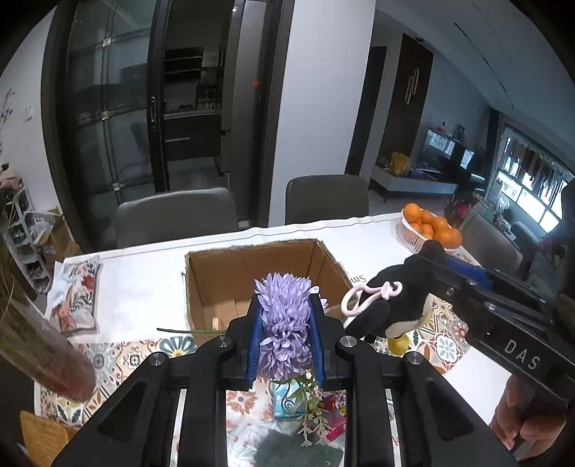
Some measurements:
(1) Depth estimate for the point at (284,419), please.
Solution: 25.9 centimeters
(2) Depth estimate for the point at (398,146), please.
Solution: 256.6 centimeters
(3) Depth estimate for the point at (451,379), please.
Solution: 31.8 centimeters
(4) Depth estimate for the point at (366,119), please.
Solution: 253.1 centimeters
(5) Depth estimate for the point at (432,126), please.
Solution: 244.8 centimeters
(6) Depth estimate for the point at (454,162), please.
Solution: 296.7 centimeters
